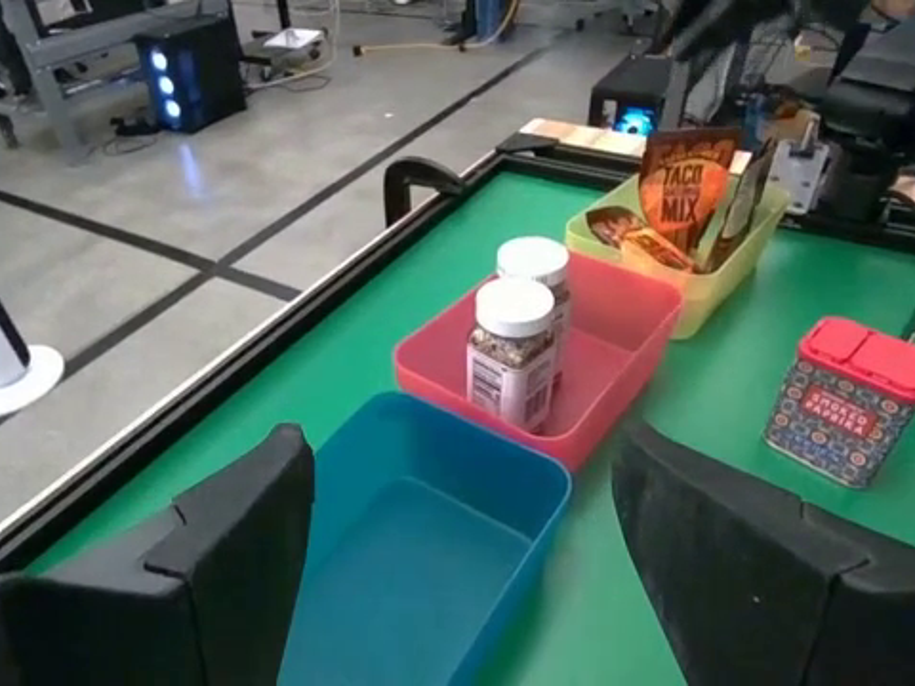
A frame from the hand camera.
[request] how far ahead of the gripper tips is the red lid along its axis
[reply] About 10 in
[request] Determine the axial distance between the fingertips and the blue tray at x=439, y=498.
[reply] About 10 in
[request] How far past the fingertips, in the pointing direction, is the pink tray at x=624, y=305?
[reply] About 16 in
[request] Is the pink tray at x=624, y=305 positioned to the left or right of the gripper in this frame?
[reply] Right
